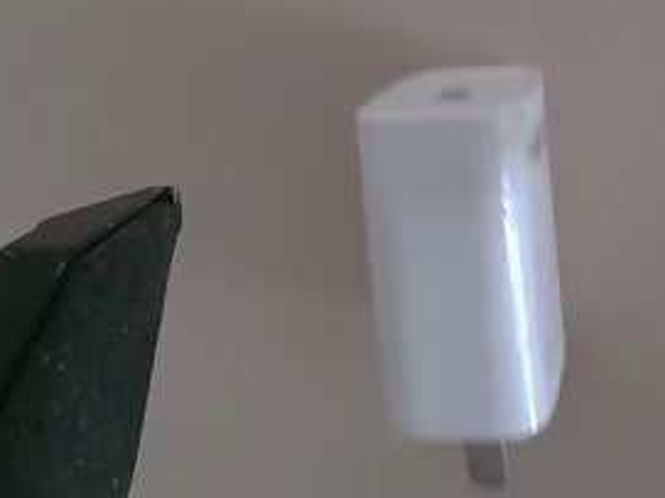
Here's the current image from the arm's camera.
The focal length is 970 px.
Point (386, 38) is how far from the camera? About 17.4 cm.
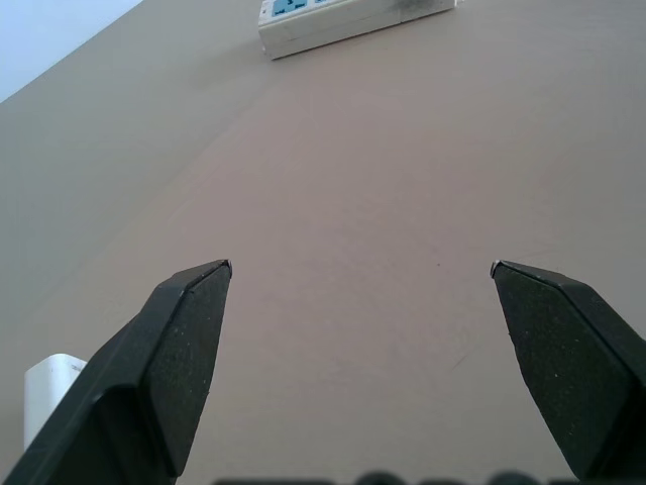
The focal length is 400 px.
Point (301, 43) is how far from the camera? About 37.4 cm.
